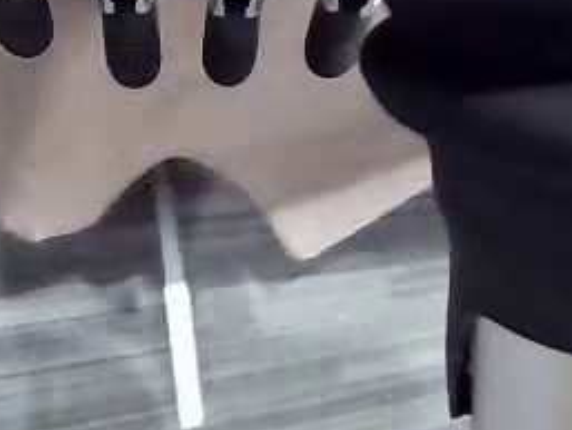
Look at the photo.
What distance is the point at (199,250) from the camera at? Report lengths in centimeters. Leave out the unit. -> 64.8
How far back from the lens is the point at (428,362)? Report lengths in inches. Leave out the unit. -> 29.4
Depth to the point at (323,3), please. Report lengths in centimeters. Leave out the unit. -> 15.4
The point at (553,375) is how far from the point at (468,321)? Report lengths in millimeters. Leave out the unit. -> 12
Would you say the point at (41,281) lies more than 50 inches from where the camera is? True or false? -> False
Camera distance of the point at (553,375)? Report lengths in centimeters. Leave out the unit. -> 8.2
